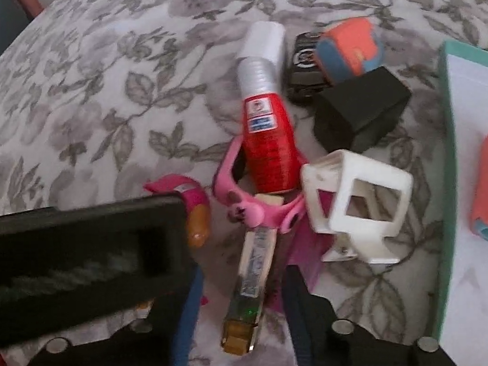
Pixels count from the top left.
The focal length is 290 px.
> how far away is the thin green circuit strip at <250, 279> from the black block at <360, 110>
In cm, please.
Around 9.7 cm.
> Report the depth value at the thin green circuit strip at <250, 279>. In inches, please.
I'd say 5.1 in.
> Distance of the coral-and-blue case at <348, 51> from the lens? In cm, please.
The coral-and-blue case at <348, 51> sits about 14.6 cm away.
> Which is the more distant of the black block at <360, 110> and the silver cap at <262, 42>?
The more distant is the silver cap.
